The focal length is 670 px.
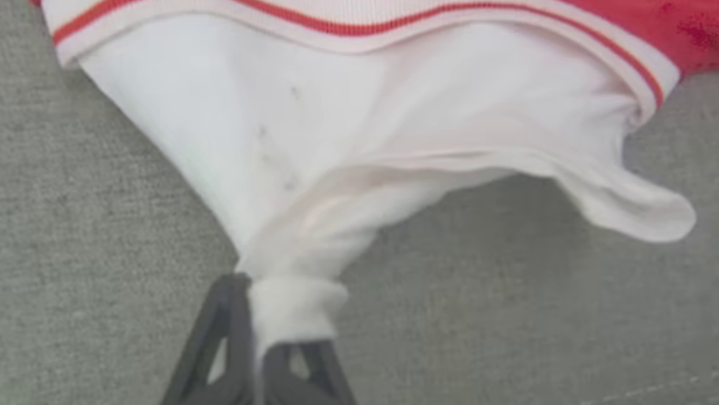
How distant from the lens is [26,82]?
0.475ft

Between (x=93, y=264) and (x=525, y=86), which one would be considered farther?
(x=525, y=86)

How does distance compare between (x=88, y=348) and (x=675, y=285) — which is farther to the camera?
(x=675, y=285)

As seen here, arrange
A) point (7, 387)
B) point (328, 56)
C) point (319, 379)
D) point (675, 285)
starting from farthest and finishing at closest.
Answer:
point (675, 285) > point (328, 56) > point (7, 387) > point (319, 379)

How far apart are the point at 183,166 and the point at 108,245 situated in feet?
0.078

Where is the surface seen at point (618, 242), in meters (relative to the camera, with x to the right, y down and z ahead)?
(0.065, 0.010, 0.174)

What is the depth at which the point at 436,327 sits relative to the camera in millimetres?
159

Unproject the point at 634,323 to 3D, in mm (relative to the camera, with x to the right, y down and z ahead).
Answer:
(70, 31, 176)

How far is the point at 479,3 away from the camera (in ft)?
0.556

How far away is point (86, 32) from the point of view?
0.144 metres

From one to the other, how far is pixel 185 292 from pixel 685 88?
0.473 ft

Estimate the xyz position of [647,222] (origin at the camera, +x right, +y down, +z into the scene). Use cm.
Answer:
(6.7, 0.5, 16.1)

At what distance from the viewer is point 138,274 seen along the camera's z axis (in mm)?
140

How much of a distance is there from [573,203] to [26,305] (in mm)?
129

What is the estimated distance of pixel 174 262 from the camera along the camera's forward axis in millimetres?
143

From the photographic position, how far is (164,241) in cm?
14.3

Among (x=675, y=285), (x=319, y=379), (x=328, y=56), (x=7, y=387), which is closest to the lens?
(x=319, y=379)

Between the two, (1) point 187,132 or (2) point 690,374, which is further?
(2) point 690,374

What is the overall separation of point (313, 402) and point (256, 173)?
0.233ft

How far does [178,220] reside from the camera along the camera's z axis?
0.145 meters

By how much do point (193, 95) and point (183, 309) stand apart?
0.046 meters

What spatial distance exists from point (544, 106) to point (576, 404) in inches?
2.96

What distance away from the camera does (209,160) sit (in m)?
0.139
